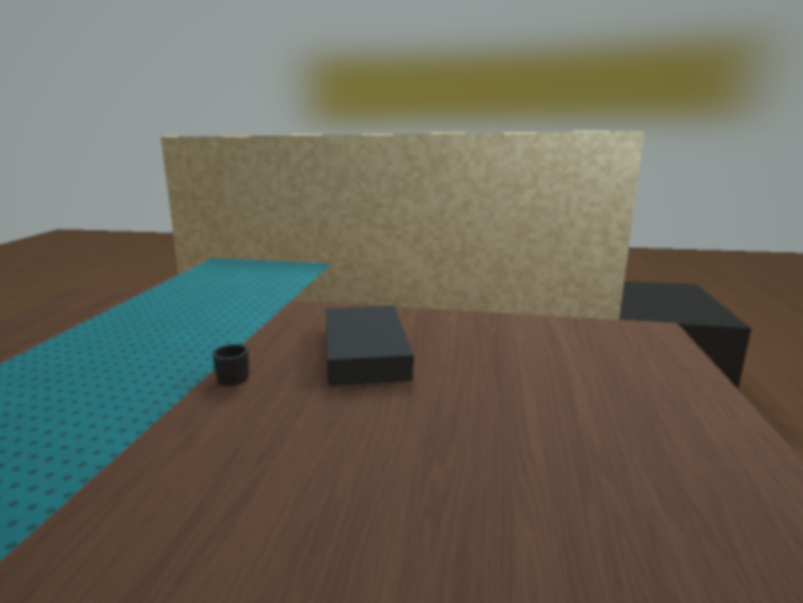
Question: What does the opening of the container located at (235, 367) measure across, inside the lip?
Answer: 2.9cm

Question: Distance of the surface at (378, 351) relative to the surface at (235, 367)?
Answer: 13.5cm

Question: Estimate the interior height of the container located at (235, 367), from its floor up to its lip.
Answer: 2.2cm

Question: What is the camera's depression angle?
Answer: 20 degrees

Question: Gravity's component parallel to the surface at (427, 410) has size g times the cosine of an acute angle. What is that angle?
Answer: 90 degrees

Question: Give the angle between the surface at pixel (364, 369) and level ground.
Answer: 90 degrees

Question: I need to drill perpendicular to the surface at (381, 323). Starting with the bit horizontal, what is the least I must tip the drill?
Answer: 90 degrees

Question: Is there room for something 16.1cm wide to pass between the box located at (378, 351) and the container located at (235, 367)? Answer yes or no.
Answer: no

